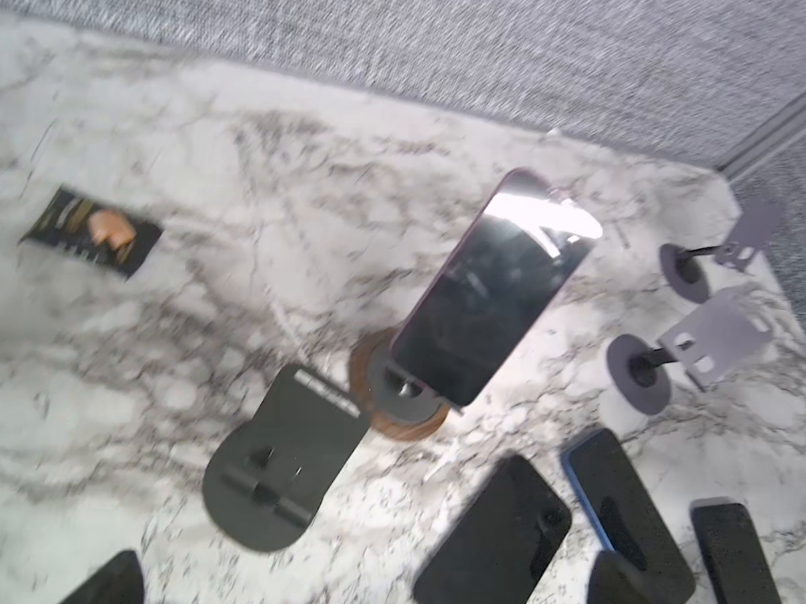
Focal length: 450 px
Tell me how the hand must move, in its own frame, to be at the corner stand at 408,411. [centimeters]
4.1 right, 14.0 down and 22.9 forward
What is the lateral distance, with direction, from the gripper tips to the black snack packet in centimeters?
18.3 left
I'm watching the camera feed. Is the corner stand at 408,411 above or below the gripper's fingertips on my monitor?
above
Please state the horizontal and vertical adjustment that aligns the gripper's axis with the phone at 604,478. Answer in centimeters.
22.0 right and 21.4 down
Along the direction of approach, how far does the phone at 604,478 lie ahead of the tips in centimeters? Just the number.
23.4
